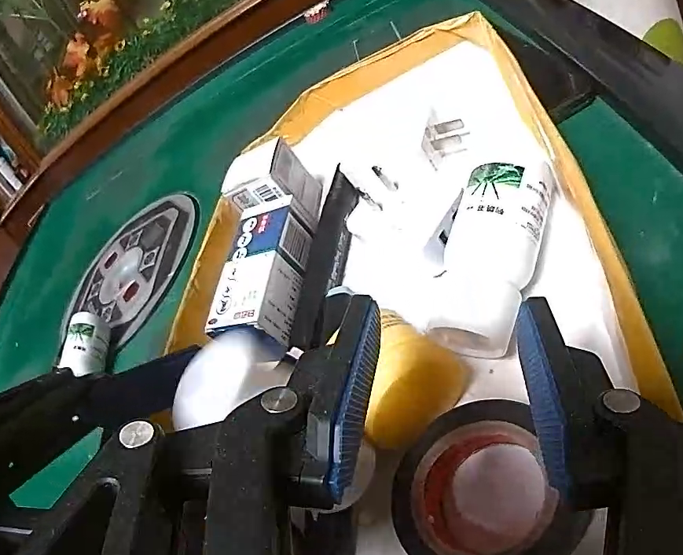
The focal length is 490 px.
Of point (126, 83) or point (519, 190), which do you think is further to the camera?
point (126, 83)

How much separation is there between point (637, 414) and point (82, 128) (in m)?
1.631

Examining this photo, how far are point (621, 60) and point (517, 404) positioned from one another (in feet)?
0.707

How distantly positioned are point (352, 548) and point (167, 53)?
4.685ft

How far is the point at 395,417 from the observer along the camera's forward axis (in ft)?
0.513

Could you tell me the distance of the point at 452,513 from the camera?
139 mm

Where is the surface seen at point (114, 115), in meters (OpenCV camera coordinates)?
(-0.724, -0.456, 1.319)

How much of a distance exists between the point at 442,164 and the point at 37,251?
700mm

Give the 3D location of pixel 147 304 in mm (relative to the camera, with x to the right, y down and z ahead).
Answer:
(-149, 25, 351)

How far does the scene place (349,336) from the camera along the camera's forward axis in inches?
4.10

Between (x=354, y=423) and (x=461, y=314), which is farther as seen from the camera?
(x=461, y=314)

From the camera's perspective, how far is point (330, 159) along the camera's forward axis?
0.275 m

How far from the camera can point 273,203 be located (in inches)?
9.93

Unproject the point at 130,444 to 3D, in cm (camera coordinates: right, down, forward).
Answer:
(-3.8, 3.0, 7.6)

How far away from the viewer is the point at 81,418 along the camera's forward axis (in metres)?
0.173

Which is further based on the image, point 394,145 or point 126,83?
point 126,83

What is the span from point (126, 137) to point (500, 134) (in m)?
0.715

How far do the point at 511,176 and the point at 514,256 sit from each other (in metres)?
0.033

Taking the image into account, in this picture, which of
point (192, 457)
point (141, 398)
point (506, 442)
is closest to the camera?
point (192, 457)

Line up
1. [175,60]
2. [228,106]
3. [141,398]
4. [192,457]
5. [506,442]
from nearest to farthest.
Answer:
[192,457]
[506,442]
[141,398]
[228,106]
[175,60]

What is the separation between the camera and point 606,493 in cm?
6.4

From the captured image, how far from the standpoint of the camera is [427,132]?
0.233 meters

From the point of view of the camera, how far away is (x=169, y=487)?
75 mm
